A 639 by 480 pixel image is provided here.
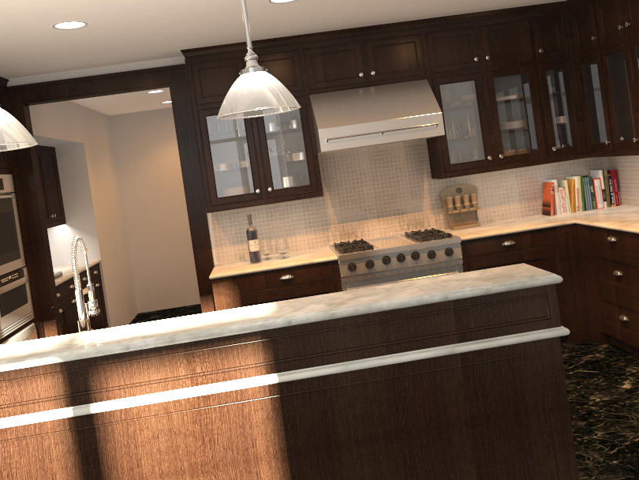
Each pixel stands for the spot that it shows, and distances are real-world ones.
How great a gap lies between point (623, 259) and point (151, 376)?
11.3 ft

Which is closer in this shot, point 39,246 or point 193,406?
point 193,406

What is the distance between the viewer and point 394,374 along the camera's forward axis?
2.43 meters

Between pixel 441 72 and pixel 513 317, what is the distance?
10.9 feet

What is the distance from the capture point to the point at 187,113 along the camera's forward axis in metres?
5.51

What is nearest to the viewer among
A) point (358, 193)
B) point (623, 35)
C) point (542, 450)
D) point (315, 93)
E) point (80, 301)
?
point (542, 450)

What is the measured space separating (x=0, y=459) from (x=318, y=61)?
12.3ft

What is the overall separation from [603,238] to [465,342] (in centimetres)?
285

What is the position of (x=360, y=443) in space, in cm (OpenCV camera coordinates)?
(14, 69, 246)

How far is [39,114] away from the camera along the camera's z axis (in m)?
5.95

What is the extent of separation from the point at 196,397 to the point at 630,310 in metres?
3.39

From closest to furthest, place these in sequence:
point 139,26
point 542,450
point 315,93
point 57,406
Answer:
point 57,406, point 542,450, point 139,26, point 315,93

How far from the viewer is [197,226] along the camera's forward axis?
18.4 feet

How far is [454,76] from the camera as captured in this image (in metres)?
5.37

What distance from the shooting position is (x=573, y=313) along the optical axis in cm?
531

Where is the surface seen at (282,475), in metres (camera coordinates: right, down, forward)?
(-0.13, 0.80, 2.44)

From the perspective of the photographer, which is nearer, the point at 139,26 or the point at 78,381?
the point at 78,381

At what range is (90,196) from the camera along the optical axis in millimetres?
7453

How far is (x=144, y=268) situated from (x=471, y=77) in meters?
5.35

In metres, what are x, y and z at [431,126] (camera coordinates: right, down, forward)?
(0.82, -0.84, 5.09)

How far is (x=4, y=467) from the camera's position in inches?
93.0

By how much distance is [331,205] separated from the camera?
5687 millimetres

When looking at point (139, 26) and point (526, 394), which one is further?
point (139, 26)
